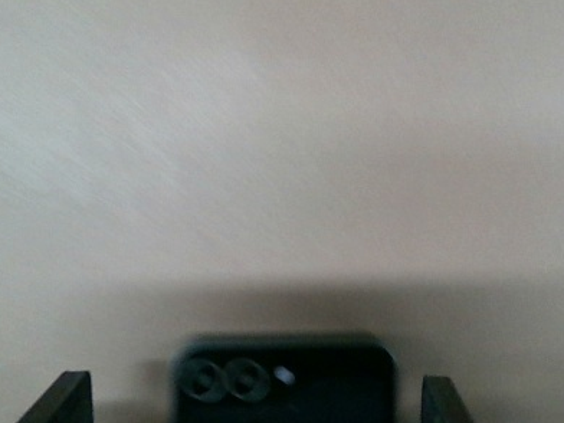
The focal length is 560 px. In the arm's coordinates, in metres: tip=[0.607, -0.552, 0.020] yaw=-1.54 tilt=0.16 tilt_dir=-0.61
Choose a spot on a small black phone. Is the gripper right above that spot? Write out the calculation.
Small black phone: at (284, 420)
Where the gripper would land: (257, 373)
Gap right in the image ~ 0.009 m
Gap up in the image ~ -0.014 m
Image right, in the arm's axes = (cos(yaw), sin(yaw)) = (cos(-1.54), sin(-1.54)) = (0.031, -1.000)
Image up, in the arm's axes = (-sin(yaw), cos(yaw)) = (1.000, 0.031)
Move = gap right * image right + gap up * image up = 0.009 * (0.031, -1.000) + (-0.014) * (1.000, 0.031) = (-0.014, -0.009) m
New position = tip + move = (0.607, -0.552) + (-0.014, -0.009) = (0.593, -0.561) m
Length of the move = sqrt((-0.014)**2 + (-0.009)**2) = 0.017 m
Lined up (within 0.02 m)? 0.017 < 0.02, so yes
